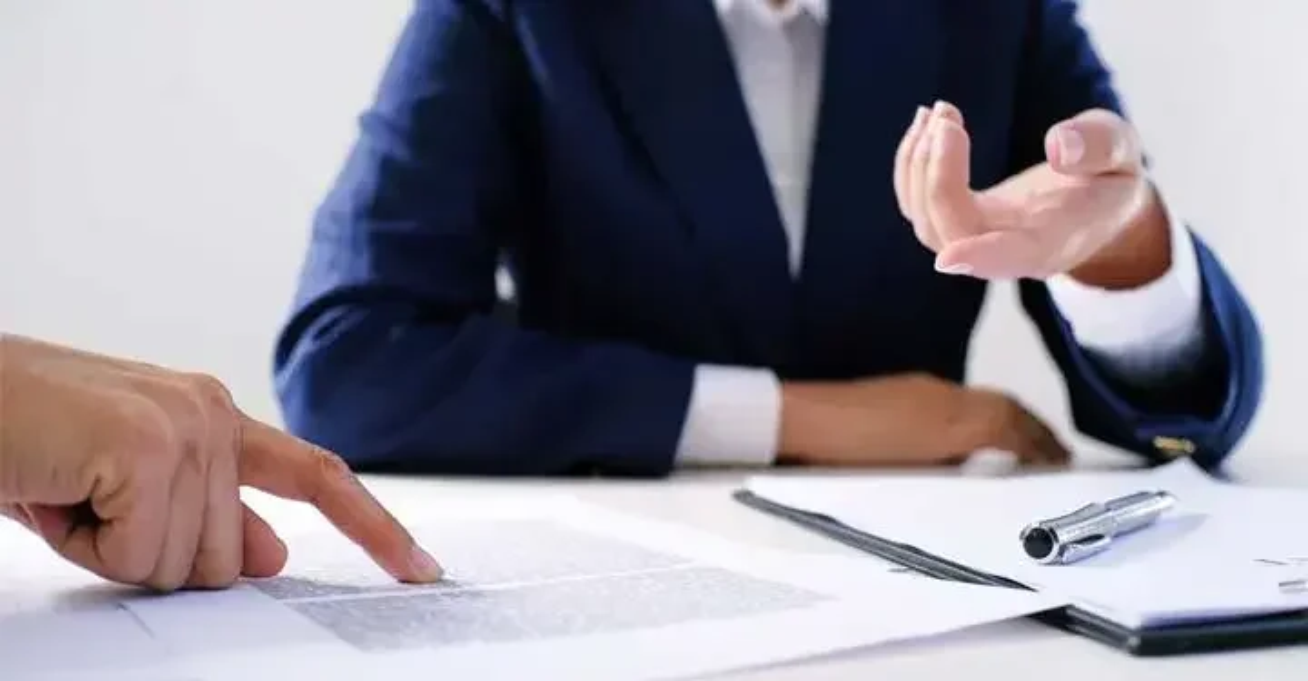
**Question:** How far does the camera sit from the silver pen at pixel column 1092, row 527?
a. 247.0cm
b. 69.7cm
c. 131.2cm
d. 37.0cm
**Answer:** c. 131.2cm

